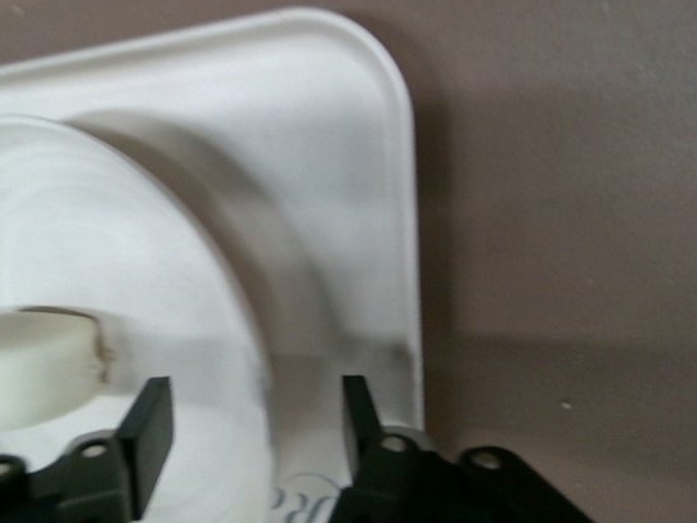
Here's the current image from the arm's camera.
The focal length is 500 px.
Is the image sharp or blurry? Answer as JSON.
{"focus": "blurry"}
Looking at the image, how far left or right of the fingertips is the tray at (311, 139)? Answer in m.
right by 0.02
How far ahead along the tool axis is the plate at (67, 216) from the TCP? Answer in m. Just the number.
0.04
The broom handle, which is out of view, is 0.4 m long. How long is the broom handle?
The broom handle is 0.4 m long.
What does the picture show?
A black gripper is above a white tray holding a round white plate with a pale, rounded object on it, all on a brown surface.
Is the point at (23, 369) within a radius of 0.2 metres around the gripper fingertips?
yep
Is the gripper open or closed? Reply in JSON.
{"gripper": "open"}
